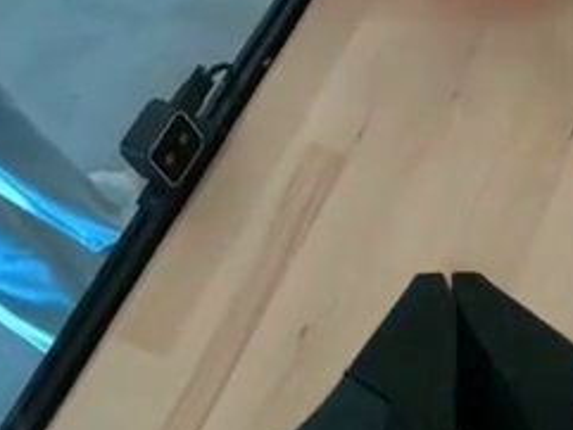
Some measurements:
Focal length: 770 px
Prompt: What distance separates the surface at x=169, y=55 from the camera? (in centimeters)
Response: 175.2 cm

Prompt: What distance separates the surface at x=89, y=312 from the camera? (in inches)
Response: 21.7 in

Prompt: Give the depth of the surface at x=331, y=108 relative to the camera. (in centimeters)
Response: 57.4 cm

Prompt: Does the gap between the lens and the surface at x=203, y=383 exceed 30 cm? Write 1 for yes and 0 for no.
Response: 1

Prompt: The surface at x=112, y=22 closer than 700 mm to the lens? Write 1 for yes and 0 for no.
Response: 0

